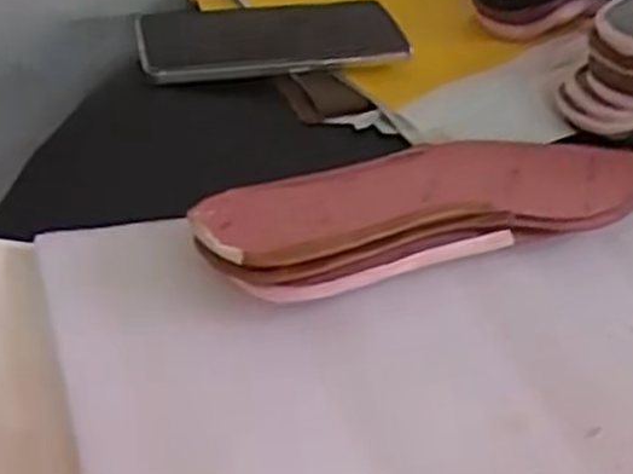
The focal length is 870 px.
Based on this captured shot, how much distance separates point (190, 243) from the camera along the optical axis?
366 millimetres

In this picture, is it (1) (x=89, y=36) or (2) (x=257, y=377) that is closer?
(2) (x=257, y=377)

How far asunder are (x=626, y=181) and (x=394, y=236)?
149mm

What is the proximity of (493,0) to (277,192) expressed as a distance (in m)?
0.264

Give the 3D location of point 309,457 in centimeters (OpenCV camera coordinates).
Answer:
(-0.3, 8.2, 33.1)

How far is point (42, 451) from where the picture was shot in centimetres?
30.4

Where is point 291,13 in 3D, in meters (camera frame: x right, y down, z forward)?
(-0.016, -0.148, 0.575)

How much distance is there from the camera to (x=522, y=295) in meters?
0.397

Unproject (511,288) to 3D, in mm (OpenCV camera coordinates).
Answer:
(86, 22, 400)

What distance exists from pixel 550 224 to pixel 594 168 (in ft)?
0.207

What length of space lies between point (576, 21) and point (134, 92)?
30.6cm

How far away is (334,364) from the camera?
35.1 centimetres

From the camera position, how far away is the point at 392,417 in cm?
34.5

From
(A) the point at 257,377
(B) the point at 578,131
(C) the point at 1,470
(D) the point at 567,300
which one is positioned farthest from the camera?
(B) the point at 578,131

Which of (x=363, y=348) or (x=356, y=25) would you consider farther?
(x=356, y=25)

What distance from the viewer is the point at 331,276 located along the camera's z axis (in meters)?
0.372

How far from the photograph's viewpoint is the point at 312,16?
0.579 metres

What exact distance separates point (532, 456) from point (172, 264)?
0.160 m

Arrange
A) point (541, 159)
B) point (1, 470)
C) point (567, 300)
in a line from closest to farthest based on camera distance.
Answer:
point (1, 470) → point (567, 300) → point (541, 159)

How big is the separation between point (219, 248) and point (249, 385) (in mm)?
57

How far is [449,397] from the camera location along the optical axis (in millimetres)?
358

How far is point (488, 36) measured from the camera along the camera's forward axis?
1.900ft

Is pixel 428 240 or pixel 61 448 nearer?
pixel 61 448
